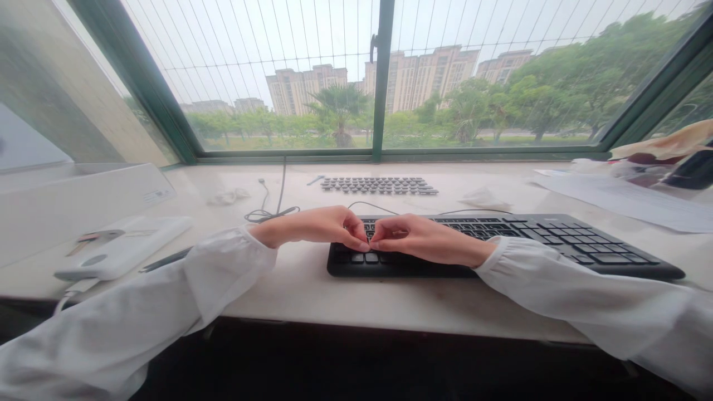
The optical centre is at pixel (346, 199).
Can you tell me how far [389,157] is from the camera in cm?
75.8

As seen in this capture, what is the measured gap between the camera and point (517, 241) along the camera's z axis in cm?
18.1

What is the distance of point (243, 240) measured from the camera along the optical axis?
0.18m

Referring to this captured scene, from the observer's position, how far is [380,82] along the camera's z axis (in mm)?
590

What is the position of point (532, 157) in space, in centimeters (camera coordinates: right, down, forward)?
(82.1, -24.6, 76.1)

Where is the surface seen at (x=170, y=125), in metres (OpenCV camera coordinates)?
(-0.784, -0.434, 0.763)

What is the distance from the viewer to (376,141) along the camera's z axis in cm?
71.2

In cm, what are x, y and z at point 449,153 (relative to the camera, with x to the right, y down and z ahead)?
(45.6, -27.3, 76.5)

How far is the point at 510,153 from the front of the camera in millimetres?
761

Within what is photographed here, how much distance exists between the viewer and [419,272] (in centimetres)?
21.6

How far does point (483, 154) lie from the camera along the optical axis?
767mm

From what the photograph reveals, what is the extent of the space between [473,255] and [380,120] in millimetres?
673

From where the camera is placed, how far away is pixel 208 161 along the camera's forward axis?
93.7 cm

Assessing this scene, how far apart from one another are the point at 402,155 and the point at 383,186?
35.1 cm

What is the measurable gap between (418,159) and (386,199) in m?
0.47
